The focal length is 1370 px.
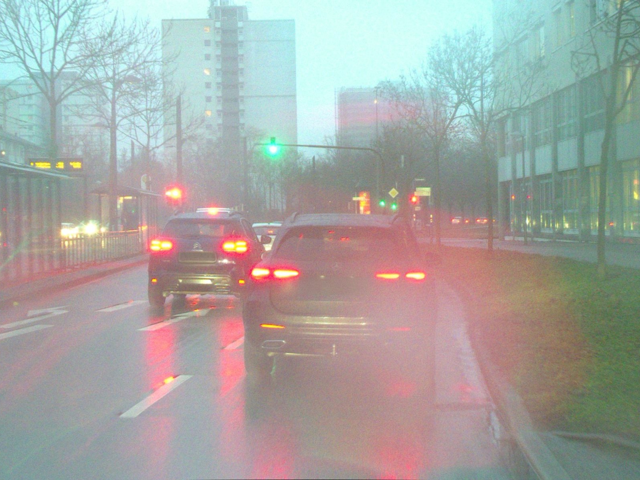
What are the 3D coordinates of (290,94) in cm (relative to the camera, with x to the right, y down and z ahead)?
(-27, -131, 1236)

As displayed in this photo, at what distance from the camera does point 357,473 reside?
12123 mm

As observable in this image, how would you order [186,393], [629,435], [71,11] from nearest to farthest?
[629,435], [186,393], [71,11]

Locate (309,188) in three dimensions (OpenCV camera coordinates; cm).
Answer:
(-9, -46, 1231)

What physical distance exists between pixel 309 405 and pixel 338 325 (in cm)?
75

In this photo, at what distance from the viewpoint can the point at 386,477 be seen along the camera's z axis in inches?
480

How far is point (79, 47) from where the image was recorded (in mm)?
37244

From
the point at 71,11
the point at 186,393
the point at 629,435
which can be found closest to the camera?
the point at 629,435

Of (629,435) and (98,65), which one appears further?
(98,65)

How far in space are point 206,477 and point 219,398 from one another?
700 mm

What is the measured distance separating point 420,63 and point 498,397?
101 inches

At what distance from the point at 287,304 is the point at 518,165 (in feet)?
9.83

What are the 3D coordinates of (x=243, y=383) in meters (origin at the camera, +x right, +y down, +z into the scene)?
(-0.68, 1.27, 12.29)

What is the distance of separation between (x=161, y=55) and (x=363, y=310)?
26898 mm

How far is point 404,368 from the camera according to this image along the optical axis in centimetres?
1222

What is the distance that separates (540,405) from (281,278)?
2.82 metres

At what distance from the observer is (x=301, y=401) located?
12172 mm

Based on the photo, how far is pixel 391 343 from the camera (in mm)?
12250

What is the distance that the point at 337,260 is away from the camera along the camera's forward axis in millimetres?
12349

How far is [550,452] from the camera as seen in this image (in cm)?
978

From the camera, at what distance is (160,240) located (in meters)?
22.7

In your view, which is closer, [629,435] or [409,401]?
[629,435]

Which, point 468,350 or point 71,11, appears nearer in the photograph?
point 468,350
